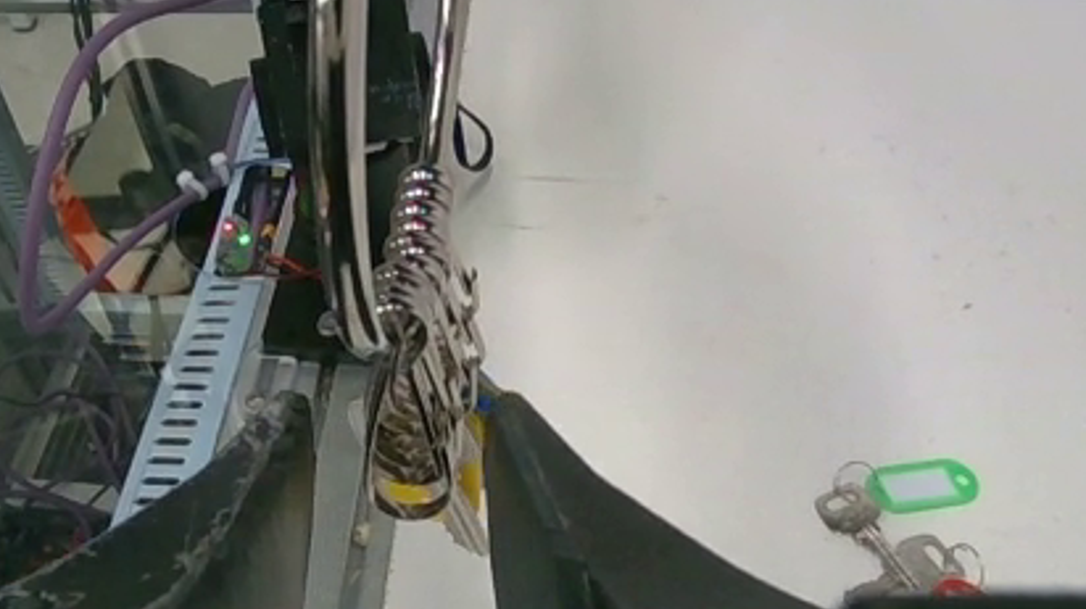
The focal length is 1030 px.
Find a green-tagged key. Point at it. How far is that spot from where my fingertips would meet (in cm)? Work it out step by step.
Where the fingertips would meet: pixel (399, 414), depth ~ 14.9 cm
Green-tagged key: pixel (923, 483), depth ~ 44.6 cm
Ahead = object depth - fingertip depth = 44.6 - 14.9 = 29.7 cm
Right of the fingertips ~ 22.6 cm
Down from the fingertips ~ 6.6 cm
Straight-line distance = sqrt(ahead**2 + right**2 + down**2) = sqrt(29.7**2 + 22.6**2 + 6.6**2) = 37.9 cm
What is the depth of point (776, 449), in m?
0.464
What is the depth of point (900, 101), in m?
0.623
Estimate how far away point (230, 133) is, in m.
0.652
